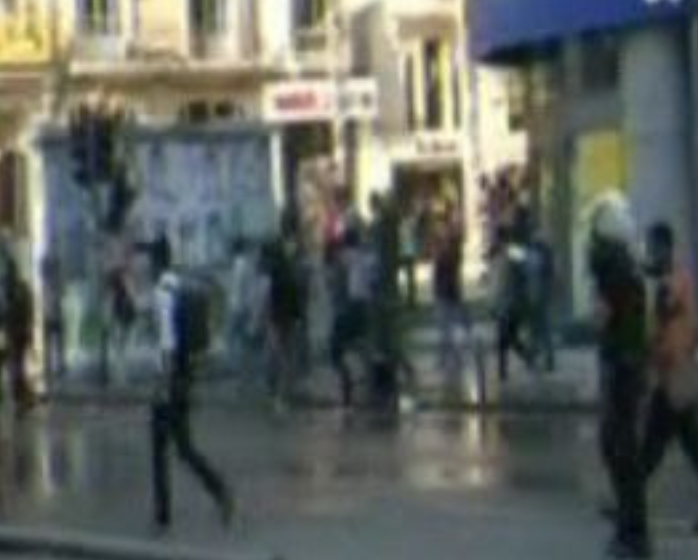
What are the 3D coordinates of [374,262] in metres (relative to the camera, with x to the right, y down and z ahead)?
(0.26, -0.18, 31.92)

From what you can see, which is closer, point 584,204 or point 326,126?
point 584,204

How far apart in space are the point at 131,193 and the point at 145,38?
28843 millimetres

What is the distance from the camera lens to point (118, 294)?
1524 inches

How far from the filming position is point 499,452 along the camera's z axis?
2371 cm

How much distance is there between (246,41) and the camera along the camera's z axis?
6541cm

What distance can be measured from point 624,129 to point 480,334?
3121mm

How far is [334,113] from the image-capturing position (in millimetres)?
42994

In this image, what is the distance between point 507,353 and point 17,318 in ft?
18.4

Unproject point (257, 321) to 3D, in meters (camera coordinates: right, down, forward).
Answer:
(-1.03, 0.46, 34.65)

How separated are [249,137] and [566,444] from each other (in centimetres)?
1463

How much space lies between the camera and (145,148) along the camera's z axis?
37639mm

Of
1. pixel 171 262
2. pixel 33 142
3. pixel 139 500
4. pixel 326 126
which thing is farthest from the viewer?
pixel 326 126

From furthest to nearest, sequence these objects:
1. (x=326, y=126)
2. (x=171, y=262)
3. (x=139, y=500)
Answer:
(x=326, y=126) > (x=171, y=262) > (x=139, y=500)

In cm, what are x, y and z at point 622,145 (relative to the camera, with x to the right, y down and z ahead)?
(321, -158, 3646)

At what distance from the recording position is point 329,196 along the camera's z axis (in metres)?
40.5

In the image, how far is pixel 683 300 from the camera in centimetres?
1553

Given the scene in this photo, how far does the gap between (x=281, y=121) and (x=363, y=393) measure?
11.4 metres

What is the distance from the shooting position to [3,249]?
31396 mm

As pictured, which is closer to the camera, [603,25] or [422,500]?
[422,500]

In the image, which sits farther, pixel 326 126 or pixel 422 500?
pixel 326 126

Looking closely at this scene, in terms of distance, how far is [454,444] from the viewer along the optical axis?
2498cm

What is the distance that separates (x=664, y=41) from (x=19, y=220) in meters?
15.4
